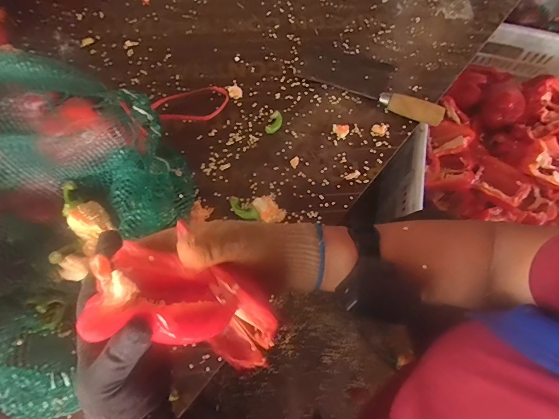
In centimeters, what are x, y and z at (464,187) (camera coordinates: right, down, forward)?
(34.6, -4.2, 63.1)

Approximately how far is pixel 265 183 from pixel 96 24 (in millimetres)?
425

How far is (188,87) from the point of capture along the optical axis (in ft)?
1.828

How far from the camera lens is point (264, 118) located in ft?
1.771

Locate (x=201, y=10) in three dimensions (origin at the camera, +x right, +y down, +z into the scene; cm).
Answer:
(-14.2, -36.1, 61.2)

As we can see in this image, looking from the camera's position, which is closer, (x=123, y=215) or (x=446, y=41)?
(x=123, y=215)

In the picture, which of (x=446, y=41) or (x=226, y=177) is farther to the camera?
(x=446, y=41)

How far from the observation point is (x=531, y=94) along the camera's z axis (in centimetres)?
68.5

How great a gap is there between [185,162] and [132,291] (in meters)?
0.299

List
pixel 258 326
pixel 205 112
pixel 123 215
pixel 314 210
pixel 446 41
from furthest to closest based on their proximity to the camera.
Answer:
pixel 446 41 > pixel 205 112 > pixel 314 210 > pixel 123 215 > pixel 258 326

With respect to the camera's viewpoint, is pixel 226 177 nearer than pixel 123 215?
No

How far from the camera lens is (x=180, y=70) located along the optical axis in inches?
22.37

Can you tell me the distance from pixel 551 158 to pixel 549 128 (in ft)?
0.317

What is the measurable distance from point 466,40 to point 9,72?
0.704m

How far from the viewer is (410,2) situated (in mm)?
623

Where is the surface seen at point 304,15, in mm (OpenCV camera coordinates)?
(46, -355, 617)

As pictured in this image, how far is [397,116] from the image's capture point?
547 mm

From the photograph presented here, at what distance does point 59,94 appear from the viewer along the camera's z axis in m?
0.449

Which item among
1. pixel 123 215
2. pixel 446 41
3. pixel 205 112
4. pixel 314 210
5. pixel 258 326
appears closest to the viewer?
pixel 258 326

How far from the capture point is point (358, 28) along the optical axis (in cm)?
60.8

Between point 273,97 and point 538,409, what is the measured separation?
498 mm

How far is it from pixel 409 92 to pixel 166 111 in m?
0.406

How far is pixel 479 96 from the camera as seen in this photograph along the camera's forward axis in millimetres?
724
